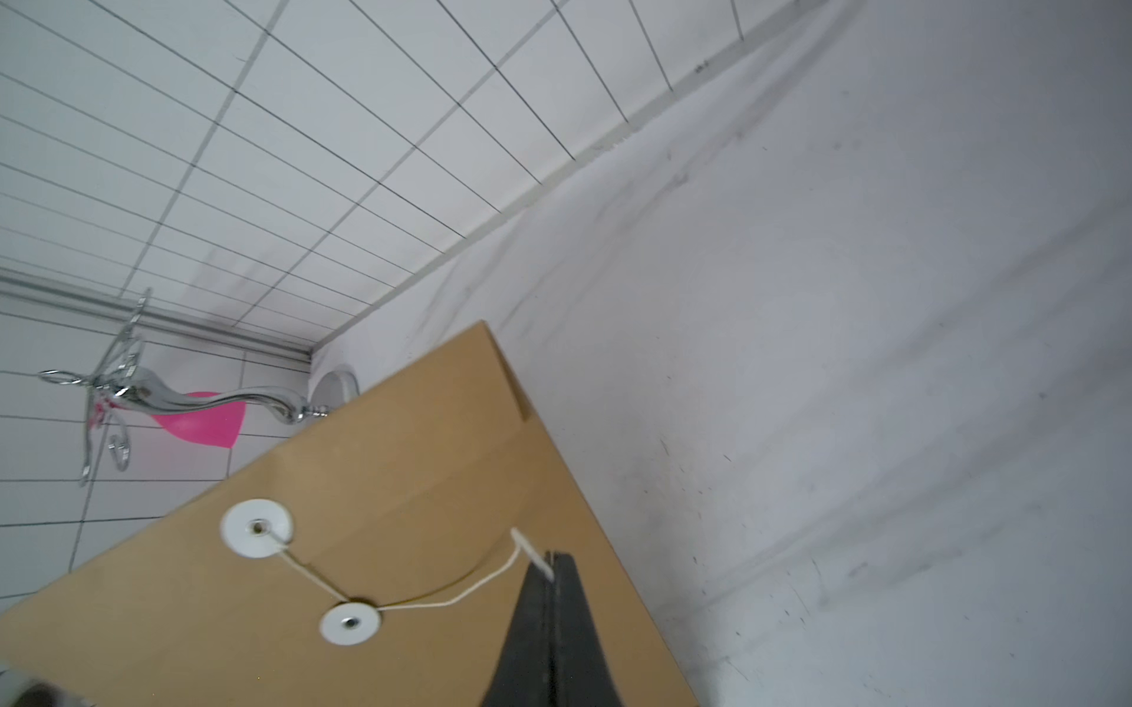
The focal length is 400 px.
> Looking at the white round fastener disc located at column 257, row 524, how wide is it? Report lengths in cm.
2.9 centimeters.
